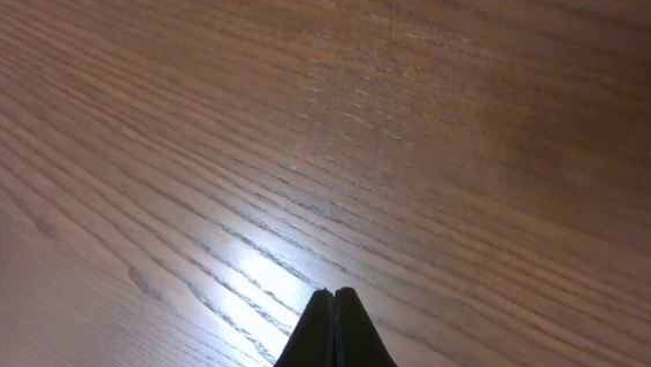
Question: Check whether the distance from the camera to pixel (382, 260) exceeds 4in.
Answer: Yes

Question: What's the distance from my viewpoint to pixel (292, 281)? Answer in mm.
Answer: About 198mm from the camera.

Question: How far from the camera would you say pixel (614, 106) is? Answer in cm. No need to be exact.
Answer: Approximately 15cm.

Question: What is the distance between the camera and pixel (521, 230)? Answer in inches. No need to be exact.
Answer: Roughly 6in from the viewpoint.

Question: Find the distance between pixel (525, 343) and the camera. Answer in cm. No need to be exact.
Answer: The depth is 17cm.

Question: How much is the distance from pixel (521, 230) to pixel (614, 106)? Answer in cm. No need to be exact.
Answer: About 6cm apart.

